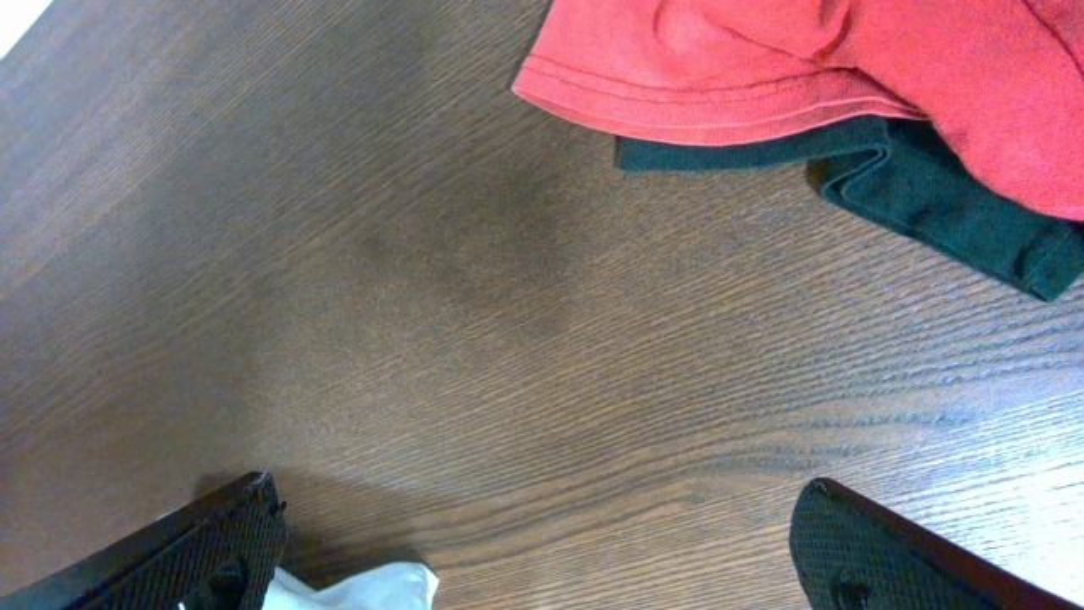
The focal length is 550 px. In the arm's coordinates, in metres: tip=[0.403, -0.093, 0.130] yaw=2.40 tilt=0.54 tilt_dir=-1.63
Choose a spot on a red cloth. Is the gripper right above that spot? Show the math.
Red cloth: at (713, 73)
Where the gripper would land: (660, 382)
Error right in the image ≈ 0.020 m
Error up in the image ≈ 0.120 m
Image right, in the arm's axes = (cos(yaw), sin(yaw)) = (cos(2.40), sin(2.40)) = (-0.737, 0.675)
Image up, in the arm's axes = (-sin(yaw), cos(yaw)) = (-0.675, -0.737)
Move = error right · image right + error up · image up = 0.020 · (-0.737, 0.675) + 0.120 · (-0.675, -0.737) = (-0.096, -0.075) m
Goal = tip + move = (0.403, -0.093) + (-0.096, -0.075) = (0.307, -0.168) m
Length of the move = √((-0.096)² + (-0.075)²) = 0.122 m
Lined up (within 0.02 m)? 0.122 ≥ 0.02, so no
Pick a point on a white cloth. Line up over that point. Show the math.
White cloth: at (393, 583)
Where the gripper would land: (660, 382)
Error right in the image ≈ -0.133 m
Error up in the image ≈ -0.111 m
Image right, in the arm's axes = (cos(yaw), sin(yaw)) = (cos(2.40), sin(2.40)) = (-0.737, 0.675)
Image up, in the arm's axes = (-sin(yaw), cos(yaw)) = (-0.675, -0.737)
Move = error right · image right + error up · image up = -0.133 · (-0.737, 0.675) + (-0.111) · (-0.675, -0.737) = (0.173, -0.008) m
Goal = tip + move = (0.403, -0.093) + (0.173, -0.008) = (0.576, -0.101) m
Length of the move = √(0.173² + (-0.008)²) = 0.173 m
Lined up to begin with (within 0.02 m)? 0.173 ≥ 0.02, so no
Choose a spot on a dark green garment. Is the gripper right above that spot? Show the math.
Dark green garment: at (890, 175)
Where the gripper would land: (660, 382)
Error right in the image ≈ 0.079 m
Error up in the image ≈ 0.078 m
Image right, in the arm's axes = (cos(yaw), sin(yaw)) = (cos(2.40), sin(2.40)) = (-0.737, 0.675)
Image up, in the arm's axes = (-sin(yaw), cos(yaw)) = (-0.675, -0.737)
Move = error right · image right + error up · image up = 0.079 · (-0.737, 0.675) + 0.078 · (-0.675, -0.737) = (-0.111, -0.004) m
Goal = tip + move = (0.403, -0.093) + (-0.111, -0.004) = (0.292, -0.097) m
Length of the move = √((-0.111)² + (-0.004)²) = 0.111 m
Lined up (within 0.02 m)? 0.111 ≥ 0.02, so no
